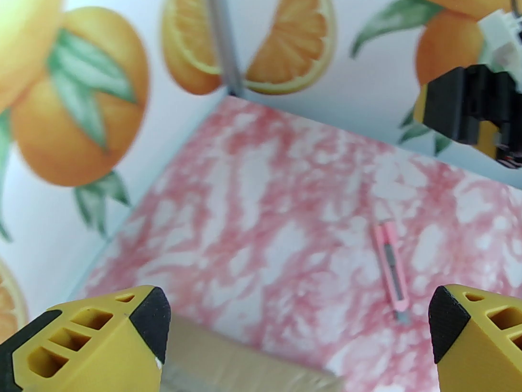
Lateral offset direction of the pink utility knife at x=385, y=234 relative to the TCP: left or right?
Right
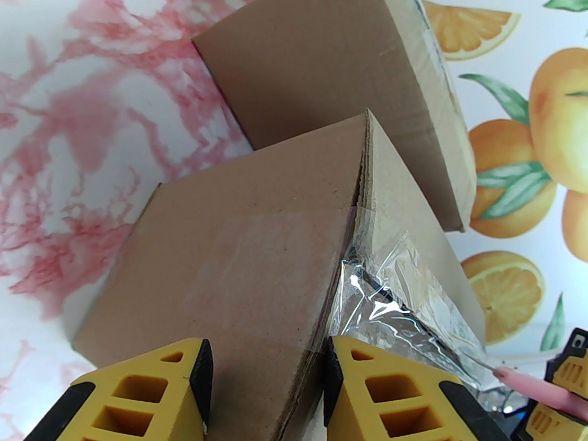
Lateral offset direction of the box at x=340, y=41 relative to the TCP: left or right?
Right
